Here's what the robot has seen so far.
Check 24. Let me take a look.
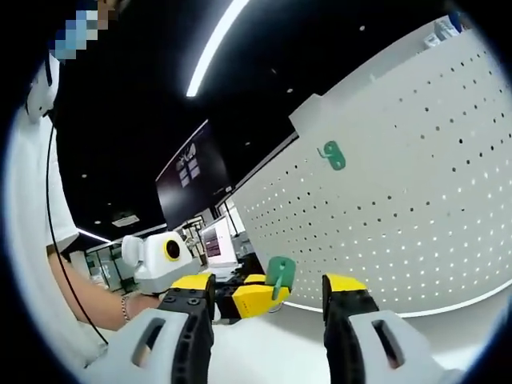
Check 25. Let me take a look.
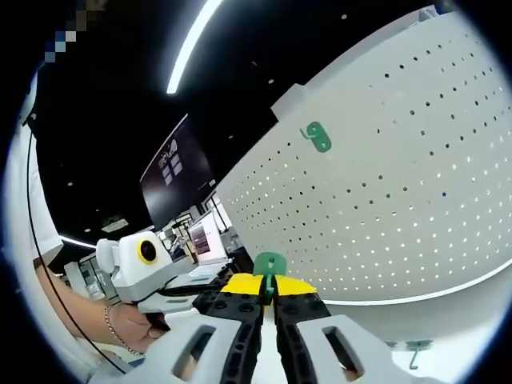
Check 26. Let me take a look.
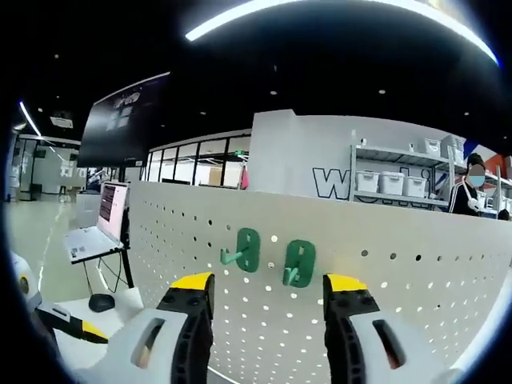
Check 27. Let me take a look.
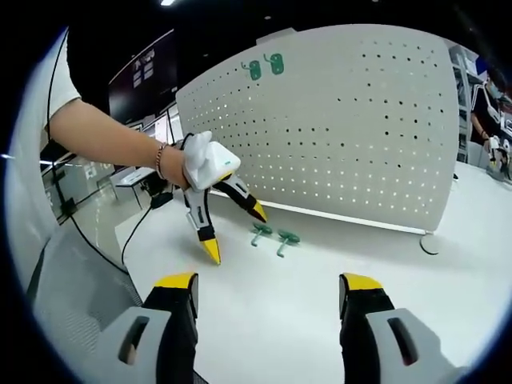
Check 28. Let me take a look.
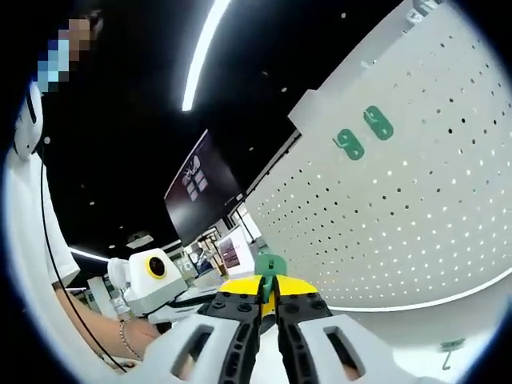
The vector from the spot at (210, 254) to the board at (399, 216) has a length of 4987 mm.
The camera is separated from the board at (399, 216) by 174 mm.
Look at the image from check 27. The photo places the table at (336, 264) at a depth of 228 mm.
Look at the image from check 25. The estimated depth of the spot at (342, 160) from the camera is 208 mm.
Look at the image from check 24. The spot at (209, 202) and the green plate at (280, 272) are 640 mm apart.
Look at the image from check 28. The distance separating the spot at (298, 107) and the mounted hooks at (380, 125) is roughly 3113 mm.
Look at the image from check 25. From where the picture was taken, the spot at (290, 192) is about 290 mm away.
